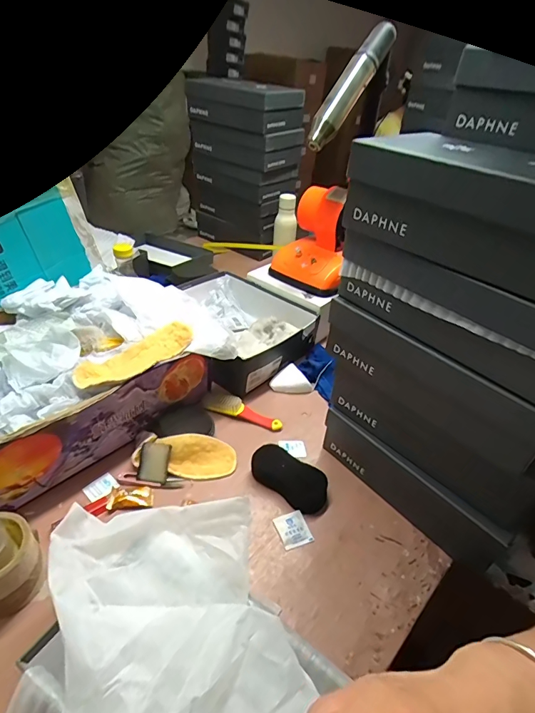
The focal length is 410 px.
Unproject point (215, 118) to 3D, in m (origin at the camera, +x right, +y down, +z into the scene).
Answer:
(-0.142, -0.657, 1.122)

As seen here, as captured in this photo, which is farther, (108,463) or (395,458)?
(108,463)

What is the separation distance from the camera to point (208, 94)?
1.093 m

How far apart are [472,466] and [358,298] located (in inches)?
10.01

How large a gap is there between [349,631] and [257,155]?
1.071 meters

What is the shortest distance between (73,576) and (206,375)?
405 millimetres

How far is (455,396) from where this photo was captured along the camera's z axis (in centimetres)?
47.1

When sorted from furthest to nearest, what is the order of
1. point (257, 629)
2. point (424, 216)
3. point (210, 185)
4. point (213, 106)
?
point (210, 185) > point (213, 106) > point (424, 216) > point (257, 629)

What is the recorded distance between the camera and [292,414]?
77.3 centimetres

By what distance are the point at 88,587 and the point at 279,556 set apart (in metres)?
0.255

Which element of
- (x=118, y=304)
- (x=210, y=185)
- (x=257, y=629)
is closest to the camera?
(x=257, y=629)

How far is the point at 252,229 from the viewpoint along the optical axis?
4.159ft

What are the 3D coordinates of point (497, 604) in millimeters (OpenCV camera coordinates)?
(440, 475, 779)

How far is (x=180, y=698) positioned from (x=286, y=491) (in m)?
0.330

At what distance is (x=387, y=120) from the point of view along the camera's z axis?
5.192 ft

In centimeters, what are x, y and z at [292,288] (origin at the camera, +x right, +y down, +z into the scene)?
(5.7, -15.9, 94.8)

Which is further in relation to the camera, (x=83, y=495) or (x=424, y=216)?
(x=83, y=495)

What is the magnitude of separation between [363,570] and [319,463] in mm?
182

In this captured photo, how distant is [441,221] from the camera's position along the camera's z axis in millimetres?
415

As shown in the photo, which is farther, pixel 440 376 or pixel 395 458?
pixel 395 458

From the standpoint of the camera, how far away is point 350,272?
0.531 m

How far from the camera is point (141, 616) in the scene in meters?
0.386

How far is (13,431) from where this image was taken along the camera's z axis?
0.523 m
